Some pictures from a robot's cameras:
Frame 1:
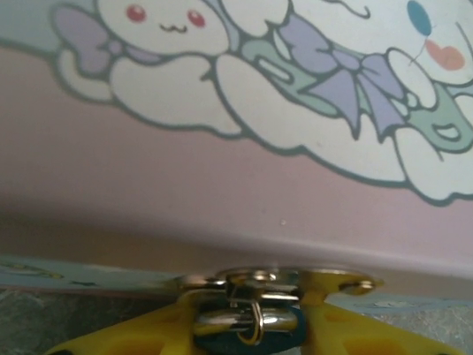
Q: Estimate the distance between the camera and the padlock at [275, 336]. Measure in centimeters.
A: approx. 7.4 centimetres
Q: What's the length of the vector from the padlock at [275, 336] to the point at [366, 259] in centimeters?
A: approx. 3.1 centimetres
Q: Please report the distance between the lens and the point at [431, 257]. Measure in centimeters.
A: approx. 5.8 centimetres
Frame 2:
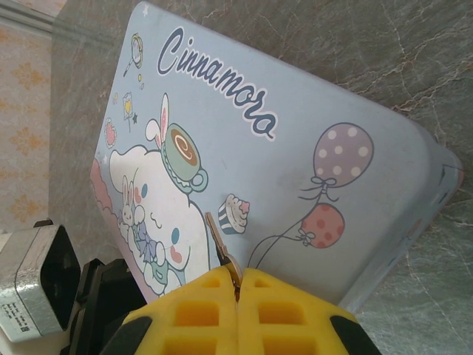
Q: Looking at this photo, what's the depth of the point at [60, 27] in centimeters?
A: approx. 55.8 centimetres
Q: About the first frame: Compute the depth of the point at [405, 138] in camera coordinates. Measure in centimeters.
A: approx. 6.6 centimetres
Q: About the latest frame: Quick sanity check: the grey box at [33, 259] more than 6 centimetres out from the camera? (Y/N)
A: Y
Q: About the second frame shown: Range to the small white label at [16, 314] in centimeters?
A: approx. 12.8 centimetres
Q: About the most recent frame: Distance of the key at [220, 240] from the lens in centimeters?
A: approx. 10.5 centimetres
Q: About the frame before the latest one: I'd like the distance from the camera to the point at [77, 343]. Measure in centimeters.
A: approx. 6.8 centimetres
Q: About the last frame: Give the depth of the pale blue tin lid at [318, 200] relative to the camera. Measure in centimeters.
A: approx. 8.2 centimetres
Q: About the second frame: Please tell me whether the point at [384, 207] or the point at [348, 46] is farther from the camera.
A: the point at [348, 46]
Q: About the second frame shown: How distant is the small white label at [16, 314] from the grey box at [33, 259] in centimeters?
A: approx. 2.4 centimetres
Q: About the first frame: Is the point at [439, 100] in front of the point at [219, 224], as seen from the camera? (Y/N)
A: N
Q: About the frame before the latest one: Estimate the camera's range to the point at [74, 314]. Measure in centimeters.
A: approx. 8.7 centimetres
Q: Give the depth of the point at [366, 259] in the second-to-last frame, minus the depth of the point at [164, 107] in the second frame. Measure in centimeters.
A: -8.2 centimetres
